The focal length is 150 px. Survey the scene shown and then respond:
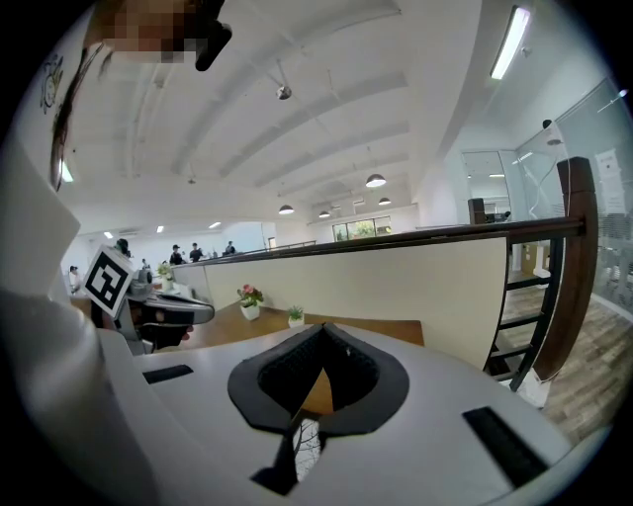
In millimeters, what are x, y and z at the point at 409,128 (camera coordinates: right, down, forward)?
(1872, -2654, 2441)

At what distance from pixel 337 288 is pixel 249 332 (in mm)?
384

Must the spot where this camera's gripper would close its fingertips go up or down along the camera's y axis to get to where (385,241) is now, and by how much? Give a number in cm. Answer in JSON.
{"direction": "up", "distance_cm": 8.1}

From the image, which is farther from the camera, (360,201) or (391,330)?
(360,201)

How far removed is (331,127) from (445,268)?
3.43m

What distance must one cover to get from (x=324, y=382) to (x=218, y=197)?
5.04m

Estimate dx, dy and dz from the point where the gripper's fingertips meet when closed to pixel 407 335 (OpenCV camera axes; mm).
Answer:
(248, 192, 254)

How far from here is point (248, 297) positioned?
24.26 inches

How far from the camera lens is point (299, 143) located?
3001mm

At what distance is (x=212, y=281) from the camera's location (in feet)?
3.38

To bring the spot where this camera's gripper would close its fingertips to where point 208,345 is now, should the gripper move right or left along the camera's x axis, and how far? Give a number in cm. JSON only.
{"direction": "left", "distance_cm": 41.8}

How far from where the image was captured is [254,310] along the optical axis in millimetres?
611

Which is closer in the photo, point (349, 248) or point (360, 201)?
point (349, 248)

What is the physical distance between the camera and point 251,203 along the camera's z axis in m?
4.55

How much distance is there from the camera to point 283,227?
5179 mm

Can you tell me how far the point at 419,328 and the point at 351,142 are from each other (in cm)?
389.8

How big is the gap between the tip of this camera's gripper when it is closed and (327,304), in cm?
48.1

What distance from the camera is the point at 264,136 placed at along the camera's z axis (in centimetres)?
263.0

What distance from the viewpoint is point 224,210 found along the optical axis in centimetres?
393.0

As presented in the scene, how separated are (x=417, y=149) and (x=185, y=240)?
22.270 ft

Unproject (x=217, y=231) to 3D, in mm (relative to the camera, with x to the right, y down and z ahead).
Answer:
(-3484, -604, 4227)

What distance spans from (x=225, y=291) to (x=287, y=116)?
3.08 m

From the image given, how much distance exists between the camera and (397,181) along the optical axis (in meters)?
4.39

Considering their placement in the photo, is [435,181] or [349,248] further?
[435,181]

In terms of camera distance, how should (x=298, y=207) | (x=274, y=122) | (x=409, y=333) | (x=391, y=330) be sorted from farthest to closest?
(x=298, y=207) → (x=274, y=122) → (x=391, y=330) → (x=409, y=333)

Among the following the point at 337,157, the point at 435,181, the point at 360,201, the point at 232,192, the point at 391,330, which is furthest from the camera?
the point at 360,201

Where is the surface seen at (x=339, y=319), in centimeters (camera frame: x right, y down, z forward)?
(5.8, 26.0, 52.5)
